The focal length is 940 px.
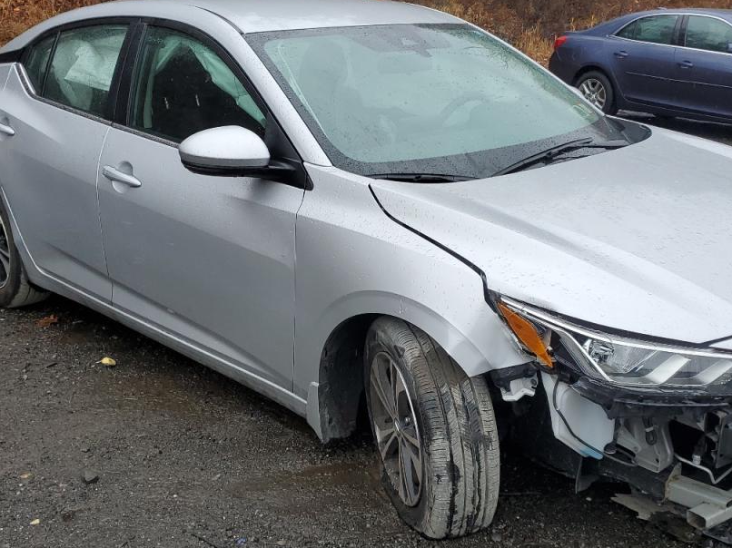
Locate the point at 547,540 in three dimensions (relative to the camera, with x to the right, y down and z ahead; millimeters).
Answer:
(593, 873, 3013)

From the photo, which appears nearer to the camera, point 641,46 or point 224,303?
point 224,303

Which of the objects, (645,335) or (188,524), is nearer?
(645,335)

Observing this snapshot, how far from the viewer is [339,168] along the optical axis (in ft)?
10.5

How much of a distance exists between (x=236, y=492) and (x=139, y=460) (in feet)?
1.60

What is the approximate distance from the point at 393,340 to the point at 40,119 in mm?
2440

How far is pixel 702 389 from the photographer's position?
2420 mm

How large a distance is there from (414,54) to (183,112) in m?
0.95

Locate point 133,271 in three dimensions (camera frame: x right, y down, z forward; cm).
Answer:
(-97, -1, 400)

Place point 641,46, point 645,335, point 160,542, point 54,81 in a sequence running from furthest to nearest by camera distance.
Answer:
point 641,46 → point 54,81 → point 160,542 → point 645,335

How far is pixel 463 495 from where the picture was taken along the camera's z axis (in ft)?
9.38

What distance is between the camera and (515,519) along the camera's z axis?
10.3ft

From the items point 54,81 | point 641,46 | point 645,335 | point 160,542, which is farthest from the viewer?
point 641,46

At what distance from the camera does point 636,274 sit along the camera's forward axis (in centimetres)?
265

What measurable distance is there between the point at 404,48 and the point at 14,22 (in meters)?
12.1

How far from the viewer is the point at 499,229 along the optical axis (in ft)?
9.27

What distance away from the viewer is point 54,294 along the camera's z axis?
17.4 feet

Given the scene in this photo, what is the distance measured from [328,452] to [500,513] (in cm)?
79

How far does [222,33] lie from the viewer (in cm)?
365

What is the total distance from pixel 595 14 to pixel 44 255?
65.3ft

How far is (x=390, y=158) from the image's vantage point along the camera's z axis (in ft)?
10.7

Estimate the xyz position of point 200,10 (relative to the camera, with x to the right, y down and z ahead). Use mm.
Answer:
(-663, -1059, 3891)

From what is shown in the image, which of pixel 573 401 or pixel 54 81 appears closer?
pixel 573 401
